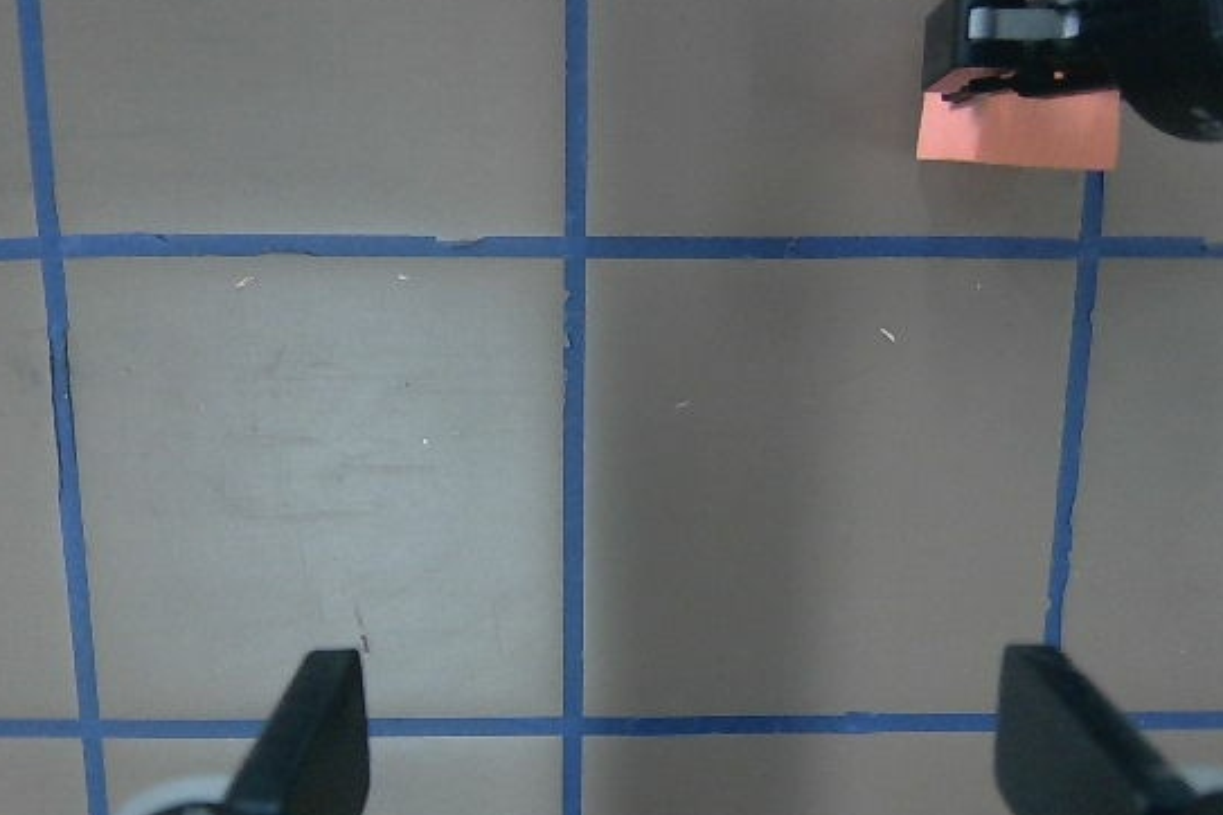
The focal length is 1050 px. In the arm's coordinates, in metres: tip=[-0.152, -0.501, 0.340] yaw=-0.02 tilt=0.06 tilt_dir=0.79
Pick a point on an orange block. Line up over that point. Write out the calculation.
Orange block: at (994, 129)
Spot straight below the gripper: (613, 378)
Gap right in the image ≈ 0.160 m
Gap up in the image ≈ 0.108 m
Image right, in the arm's axes = (cos(yaw), sin(yaw)) = (cos(-0.02), sin(-0.02)) = (1.000, -0.020)
Image up, in the arm's axes = (-sin(yaw), cos(yaw)) = (0.020, 1.000)
Move = gap right · image right + gap up · image up = 0.160 · (1.000, -0.020) + 0.108 · (0.020, 1.000) = (0.162, 0.105) m
Target = tip + move = (-0.152, -0.501) + (0.162, 0.105) = (0.010, -0.396) m
Distance to move = √(0.162² + 0.105²) = 0.193 m
Already lined up (within 0.02 m)? 0.193 ≥ 0.02, so no
